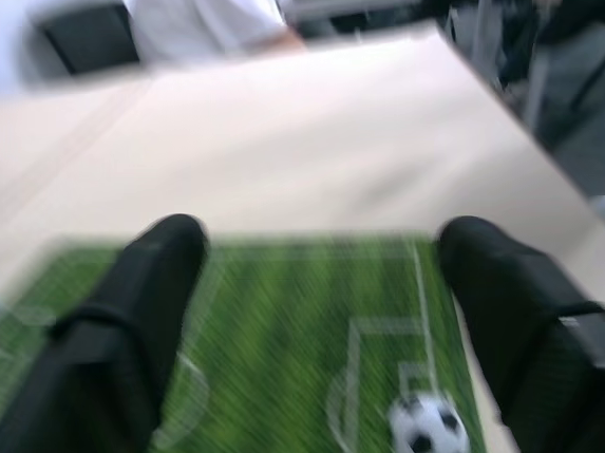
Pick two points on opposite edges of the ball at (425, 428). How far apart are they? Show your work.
Actual size ≈ 2.3 cm
Endpoints: (391, 428), (465, 428)
Size in pixels = 465 - 391 = 74 px
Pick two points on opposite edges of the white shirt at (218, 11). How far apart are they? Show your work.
Actual size ≈ 32.8 cm
Endpoints: (133, 11), (279, 11)
Size in pixels = 279 - 133 = 146 px
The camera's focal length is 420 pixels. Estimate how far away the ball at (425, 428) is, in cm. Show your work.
Distance from the camera = focal length · actual size / size in pixels = 420 · 2.3 / 74 = 13.1 cm
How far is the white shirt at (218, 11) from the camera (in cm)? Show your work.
Distance from the camera = focal length · actual size / size in pixels = 420 · 32.8 / 146 = 94.4 cm
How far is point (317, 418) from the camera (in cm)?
14.8
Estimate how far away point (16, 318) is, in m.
0.230
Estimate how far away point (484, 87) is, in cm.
38.8
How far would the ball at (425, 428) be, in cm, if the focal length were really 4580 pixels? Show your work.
Distance from the camera = focal length · actual size / size in pixels = 4580 · 2.3 / 74 = 142.4 cm
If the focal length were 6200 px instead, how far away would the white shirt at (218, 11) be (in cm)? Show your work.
Distance from the camera = focal length · actual size / size in pixels = 6200 · 32.8 / 146 = 1392.9 cm
